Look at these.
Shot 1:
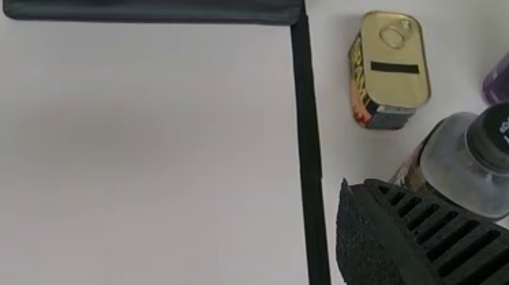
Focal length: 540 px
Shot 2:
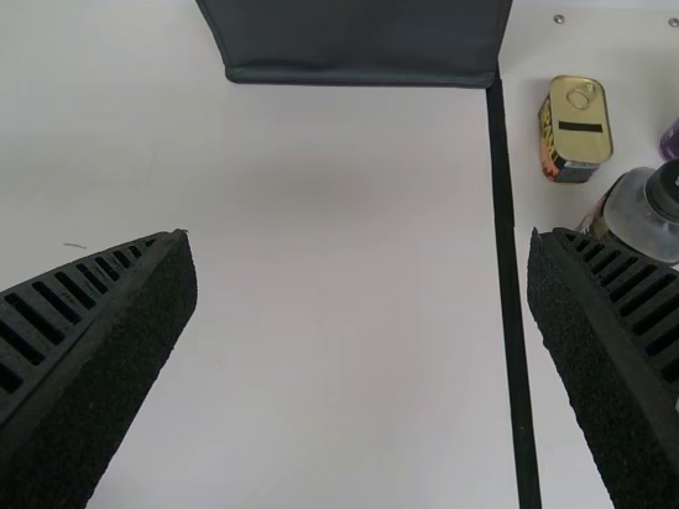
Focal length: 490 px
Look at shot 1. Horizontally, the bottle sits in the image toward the right.
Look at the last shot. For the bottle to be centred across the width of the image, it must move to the left.
